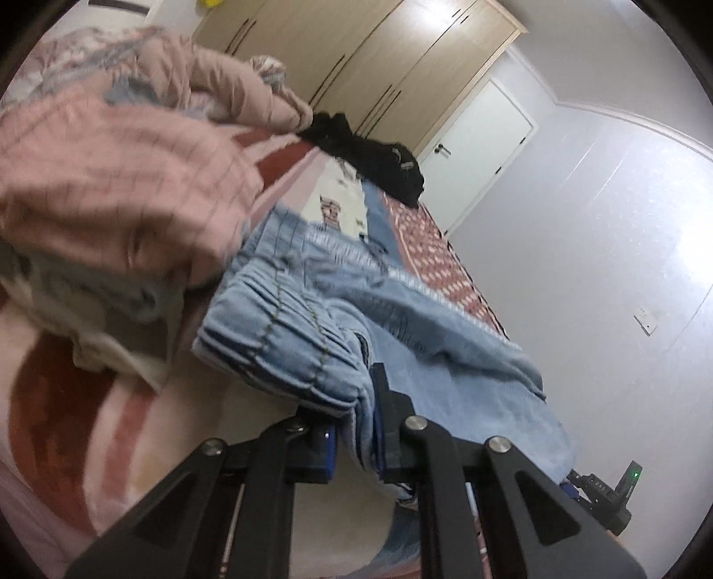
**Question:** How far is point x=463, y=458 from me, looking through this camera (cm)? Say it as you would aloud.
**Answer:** Six centimetres

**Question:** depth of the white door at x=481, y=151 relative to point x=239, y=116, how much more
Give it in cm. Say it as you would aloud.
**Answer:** One hundred sixty-nine centimetres

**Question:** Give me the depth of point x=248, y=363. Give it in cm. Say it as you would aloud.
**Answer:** Seven centimetres

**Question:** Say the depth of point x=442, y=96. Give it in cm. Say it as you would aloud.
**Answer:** One hundred sixty centimetres

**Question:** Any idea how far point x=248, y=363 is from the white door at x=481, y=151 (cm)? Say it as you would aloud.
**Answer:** Three hundred twelve centimetres

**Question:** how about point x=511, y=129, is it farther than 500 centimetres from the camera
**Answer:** No

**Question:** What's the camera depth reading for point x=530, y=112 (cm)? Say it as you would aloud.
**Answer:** Two hundred one centimetres

